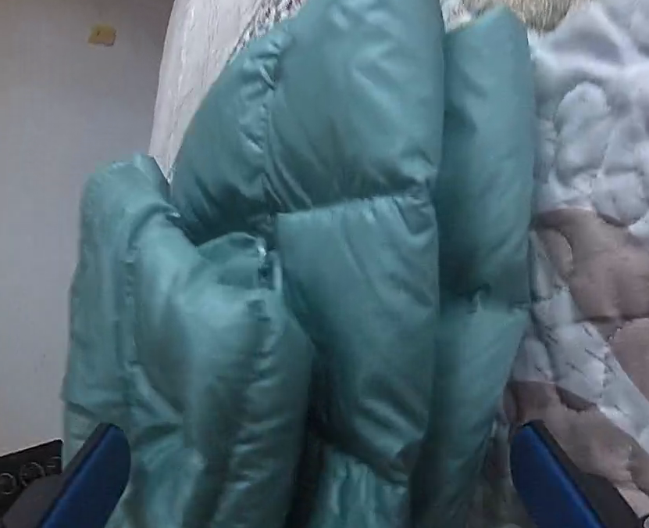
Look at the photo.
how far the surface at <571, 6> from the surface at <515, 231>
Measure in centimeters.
6 centimetres
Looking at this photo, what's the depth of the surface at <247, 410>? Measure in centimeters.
10 centimetres
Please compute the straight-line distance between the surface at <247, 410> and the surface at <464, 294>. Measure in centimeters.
5 centimetres
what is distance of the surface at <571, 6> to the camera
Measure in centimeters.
10 centimetres
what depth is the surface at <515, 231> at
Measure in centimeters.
10 centimetres
